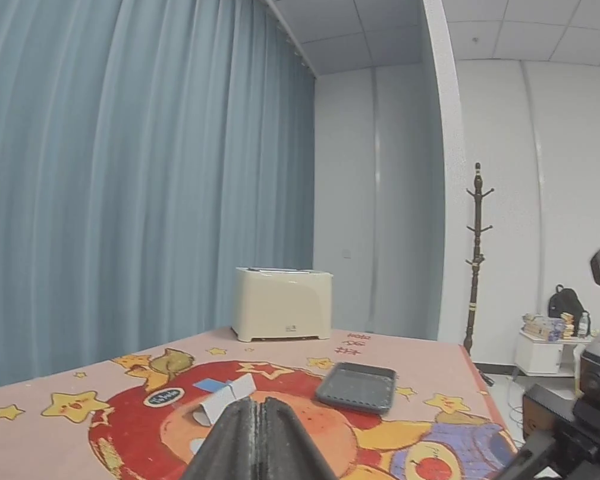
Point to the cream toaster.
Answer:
[280,302]

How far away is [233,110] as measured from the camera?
169.8cm

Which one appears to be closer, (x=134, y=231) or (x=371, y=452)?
(x=371, y=452)

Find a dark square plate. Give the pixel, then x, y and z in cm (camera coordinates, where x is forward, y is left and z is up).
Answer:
(357, 386), at (45.0, -9.2, -22.3)

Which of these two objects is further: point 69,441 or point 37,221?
point 37,221

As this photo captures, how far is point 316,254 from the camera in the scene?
3.082 metres

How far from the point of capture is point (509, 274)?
239.6 cm

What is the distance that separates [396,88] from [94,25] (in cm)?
280.9

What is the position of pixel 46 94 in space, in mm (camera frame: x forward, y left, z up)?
(679, 741, 451)

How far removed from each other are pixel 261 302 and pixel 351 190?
2.480 meters

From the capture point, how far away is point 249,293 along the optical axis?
0.673m

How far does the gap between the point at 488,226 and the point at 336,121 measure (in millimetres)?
1753

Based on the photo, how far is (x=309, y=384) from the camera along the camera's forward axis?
46.2cm

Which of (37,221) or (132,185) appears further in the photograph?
(132,185)

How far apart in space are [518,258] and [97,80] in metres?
3.053

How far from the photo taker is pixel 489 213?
2.482m

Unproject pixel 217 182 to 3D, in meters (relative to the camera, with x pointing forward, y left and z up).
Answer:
(1.581, 0.432, 0.309)

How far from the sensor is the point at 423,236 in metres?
2.751

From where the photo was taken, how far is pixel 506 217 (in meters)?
2.437
